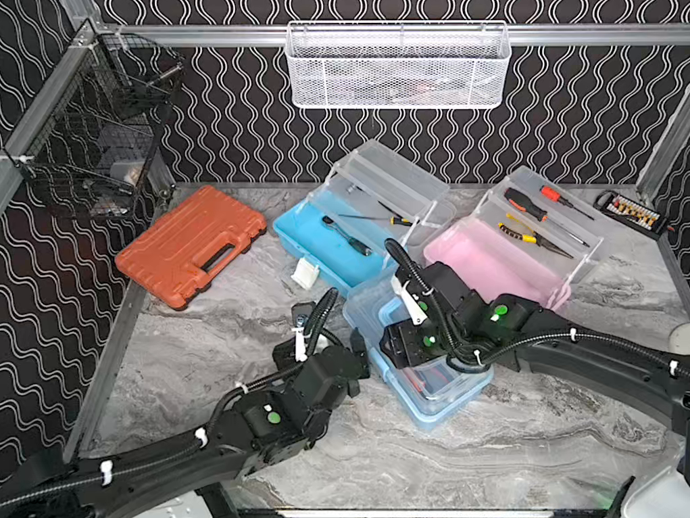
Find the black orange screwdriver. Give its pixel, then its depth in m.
(522, 202), 1.023 m
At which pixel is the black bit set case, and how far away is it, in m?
(638, 214), 1.148 m
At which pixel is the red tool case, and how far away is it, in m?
(173, 260), 1.027 m
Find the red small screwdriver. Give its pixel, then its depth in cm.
(553, 194), 104.7 cm
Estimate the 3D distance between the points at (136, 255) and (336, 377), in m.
0.626
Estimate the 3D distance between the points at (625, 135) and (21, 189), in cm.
117.0
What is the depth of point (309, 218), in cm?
112.0
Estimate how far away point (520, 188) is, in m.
1.050
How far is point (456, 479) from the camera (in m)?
0.818
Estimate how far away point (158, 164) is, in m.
1.188
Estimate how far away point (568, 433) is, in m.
0.866
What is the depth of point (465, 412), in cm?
88.2
